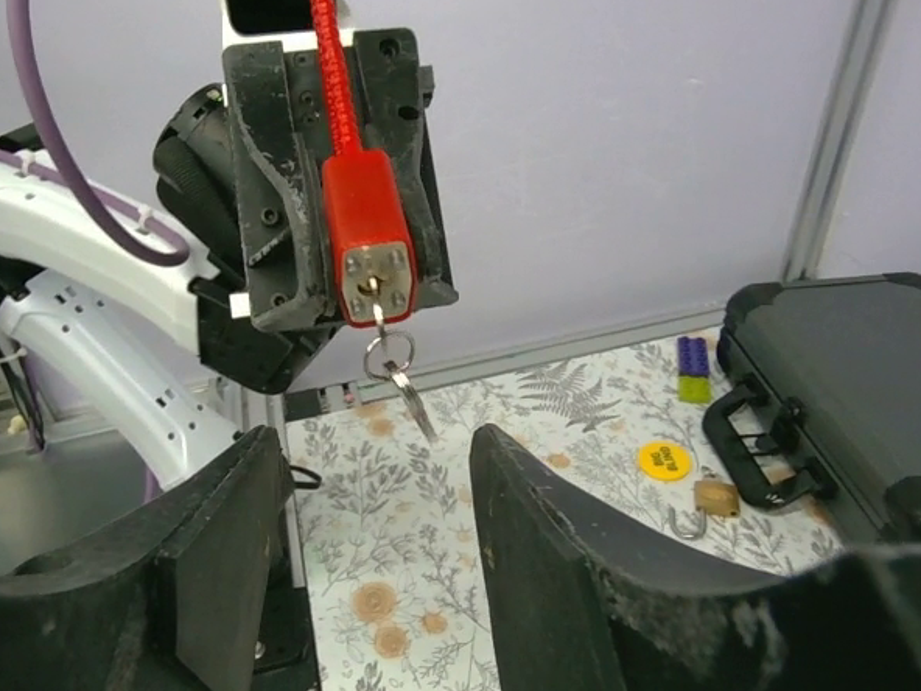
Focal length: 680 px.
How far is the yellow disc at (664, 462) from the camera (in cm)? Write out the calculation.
Physical span ~ 4.9 cm
Endpoints: (640, 462), (691, 462)
Span in the image = 691 - 640 = 51 px
Distance = focal length * physical span / span in the image = 680 * 4.9 / 51 = 65.3 cm
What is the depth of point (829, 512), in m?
0.581
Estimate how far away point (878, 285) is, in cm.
69.5
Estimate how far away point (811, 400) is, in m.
0.590
